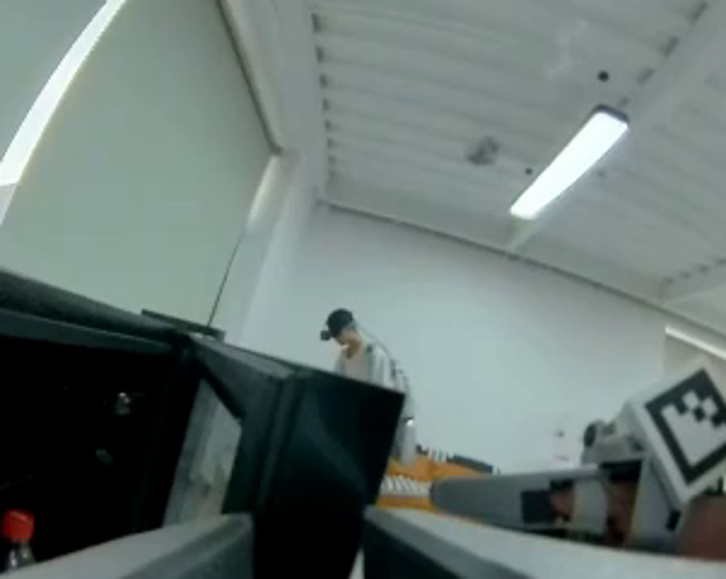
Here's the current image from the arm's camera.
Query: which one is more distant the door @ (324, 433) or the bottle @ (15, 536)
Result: the bottle
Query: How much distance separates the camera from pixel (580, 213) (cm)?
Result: 330.9 cm
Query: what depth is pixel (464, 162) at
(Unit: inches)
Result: 125.4 in
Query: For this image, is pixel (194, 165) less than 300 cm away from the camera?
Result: yes
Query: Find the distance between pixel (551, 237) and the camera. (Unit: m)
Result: 3.916 m
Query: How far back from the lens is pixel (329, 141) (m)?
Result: 3.359 m
